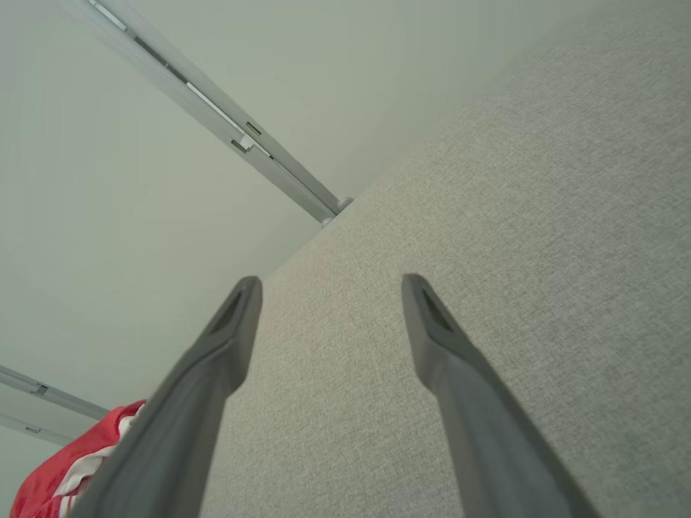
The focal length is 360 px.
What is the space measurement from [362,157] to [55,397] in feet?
3.58

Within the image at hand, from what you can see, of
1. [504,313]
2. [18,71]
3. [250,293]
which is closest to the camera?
[250,293]

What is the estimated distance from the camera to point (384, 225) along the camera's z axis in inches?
13.46

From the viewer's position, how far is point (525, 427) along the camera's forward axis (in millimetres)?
62

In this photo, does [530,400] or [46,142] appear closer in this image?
[530,400]

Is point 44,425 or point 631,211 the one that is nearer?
point 631,211

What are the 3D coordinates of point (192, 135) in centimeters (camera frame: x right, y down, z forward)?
(-28.5, -23.1, 64.2)

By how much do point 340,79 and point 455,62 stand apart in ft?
0.68

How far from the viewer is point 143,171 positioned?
66.3cm

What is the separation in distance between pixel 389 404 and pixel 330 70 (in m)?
0.59

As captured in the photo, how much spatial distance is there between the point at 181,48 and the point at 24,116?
12.37 inches

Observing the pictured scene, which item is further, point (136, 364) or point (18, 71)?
point (136, 364)

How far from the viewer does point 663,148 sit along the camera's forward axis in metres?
0.20

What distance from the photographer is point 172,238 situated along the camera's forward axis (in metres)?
0.75

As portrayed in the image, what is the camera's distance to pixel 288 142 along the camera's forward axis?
0.69 m

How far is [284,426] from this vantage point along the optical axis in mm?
270

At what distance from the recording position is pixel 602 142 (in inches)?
8.87

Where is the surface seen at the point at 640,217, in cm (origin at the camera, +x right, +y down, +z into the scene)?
(14.6, -2.0, 18.2)

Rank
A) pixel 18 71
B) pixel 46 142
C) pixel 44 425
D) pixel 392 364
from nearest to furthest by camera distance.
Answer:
pixel 392 364
pixel 18 71
pixel 46 142
pixel 44 425

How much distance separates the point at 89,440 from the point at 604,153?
65.8cm

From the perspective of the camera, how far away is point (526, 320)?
0.19 metres

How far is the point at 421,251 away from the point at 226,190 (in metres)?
0.54

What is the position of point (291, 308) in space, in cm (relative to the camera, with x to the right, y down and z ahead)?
(-5.6, 5.2, 37.0)
